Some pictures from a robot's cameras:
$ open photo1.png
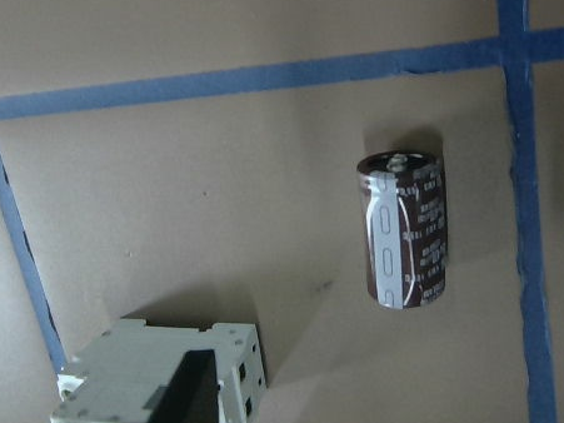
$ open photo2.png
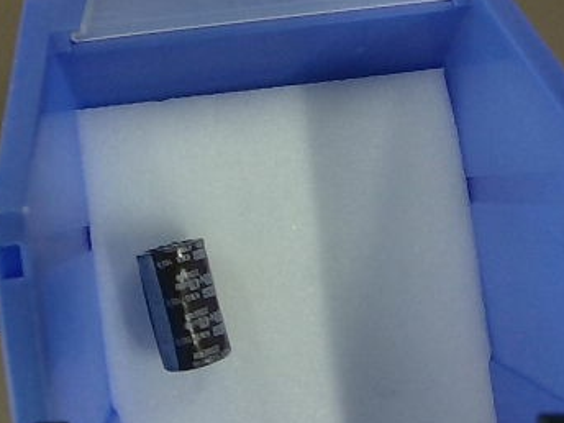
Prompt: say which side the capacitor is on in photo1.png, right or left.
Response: right

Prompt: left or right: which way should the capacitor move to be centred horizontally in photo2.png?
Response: right

